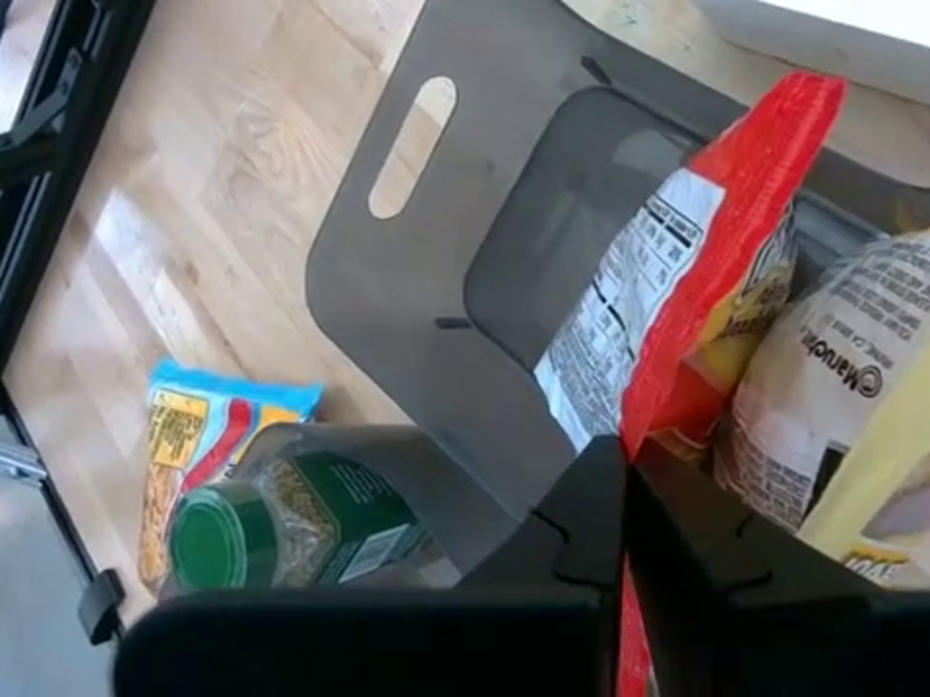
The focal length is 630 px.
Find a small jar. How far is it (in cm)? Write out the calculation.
Location: (305, 523)
Opposite edges: (171, 528), (409, 512)
Apparent size = sqrt((409 - 171)^2 + (528 - 512)^2) = 239 px
Physical size ≈ 8.6 cm
Distance from the camera = focal length * physical size / apparent size = 630 * 8.6 / 239 = 22.7 cm
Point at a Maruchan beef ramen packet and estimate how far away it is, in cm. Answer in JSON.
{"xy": [901, 364], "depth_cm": 9.5}
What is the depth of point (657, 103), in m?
0.248
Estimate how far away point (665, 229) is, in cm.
10.9
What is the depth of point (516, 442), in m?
0.282
